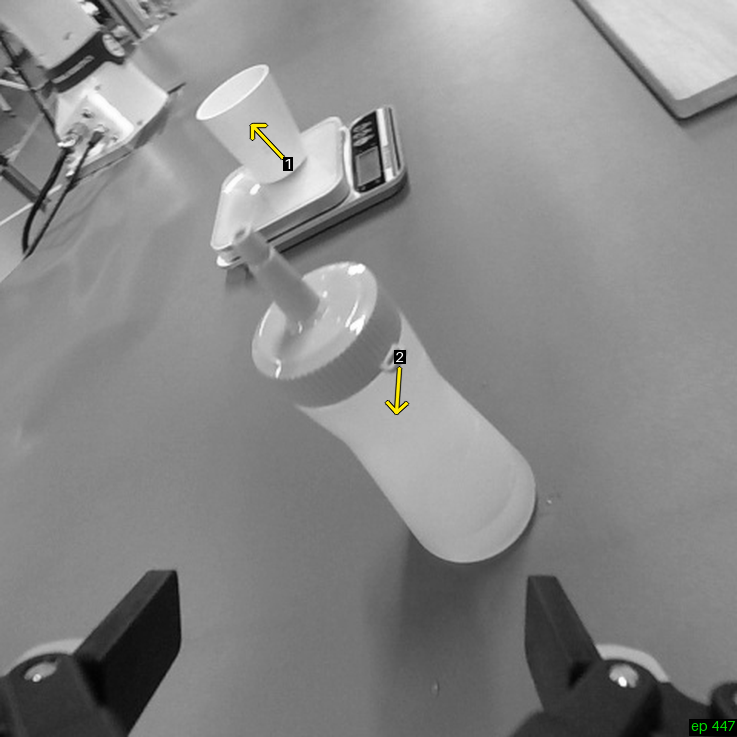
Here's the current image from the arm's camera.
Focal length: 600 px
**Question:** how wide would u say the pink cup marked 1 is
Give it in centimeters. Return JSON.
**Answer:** {"answer_cm": 6.8}

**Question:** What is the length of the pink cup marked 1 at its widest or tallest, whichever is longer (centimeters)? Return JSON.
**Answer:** {"answer_cm": 10.3}

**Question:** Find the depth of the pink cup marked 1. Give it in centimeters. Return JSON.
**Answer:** {"answer_cm": 52.0}

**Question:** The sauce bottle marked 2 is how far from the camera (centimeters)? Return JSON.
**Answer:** {"answer_cm": 21.5}

